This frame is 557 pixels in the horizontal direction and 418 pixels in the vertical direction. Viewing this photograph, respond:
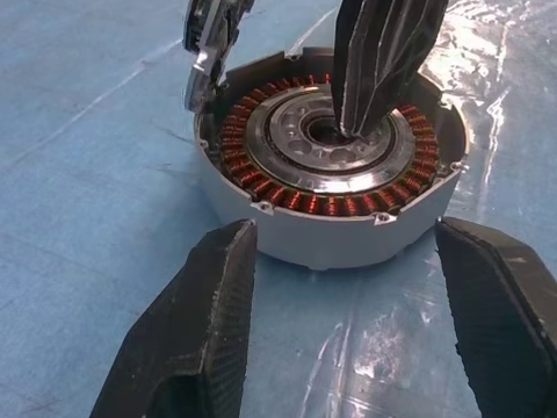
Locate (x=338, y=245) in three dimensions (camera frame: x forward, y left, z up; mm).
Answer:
(132, -18, -11)

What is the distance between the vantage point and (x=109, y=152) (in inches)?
7.49

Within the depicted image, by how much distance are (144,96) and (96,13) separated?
9.6 cm

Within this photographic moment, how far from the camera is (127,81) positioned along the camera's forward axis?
0.224 metres

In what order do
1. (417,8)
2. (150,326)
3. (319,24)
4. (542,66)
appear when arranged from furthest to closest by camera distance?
(319,24)
(542,66)
(417,8)
(150,326)

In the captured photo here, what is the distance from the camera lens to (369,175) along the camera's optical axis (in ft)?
0.461

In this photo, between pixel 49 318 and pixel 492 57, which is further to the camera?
pixel 492 57

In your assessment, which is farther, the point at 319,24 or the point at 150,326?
the point at 319,24

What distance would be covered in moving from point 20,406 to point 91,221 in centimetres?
6.4

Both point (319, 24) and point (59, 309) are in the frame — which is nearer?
point (59, 309)

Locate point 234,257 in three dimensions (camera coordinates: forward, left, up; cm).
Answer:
(8.8, 0.8, -0.9)

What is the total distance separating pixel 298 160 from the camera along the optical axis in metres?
0.144

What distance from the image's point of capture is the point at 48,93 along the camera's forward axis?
21.8 centimetres

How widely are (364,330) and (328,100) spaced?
0.265 ft

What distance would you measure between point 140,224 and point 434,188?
101 millimetres

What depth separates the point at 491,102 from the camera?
0.688 feet

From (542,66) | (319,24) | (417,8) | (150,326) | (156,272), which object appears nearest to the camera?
(150,326)

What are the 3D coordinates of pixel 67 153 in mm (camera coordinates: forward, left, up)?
(189, 87, 23)

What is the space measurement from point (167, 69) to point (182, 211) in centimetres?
9.9

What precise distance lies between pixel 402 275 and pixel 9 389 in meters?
0.117

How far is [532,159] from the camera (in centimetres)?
18.0

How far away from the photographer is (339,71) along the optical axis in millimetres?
146

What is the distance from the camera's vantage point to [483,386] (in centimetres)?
8.4
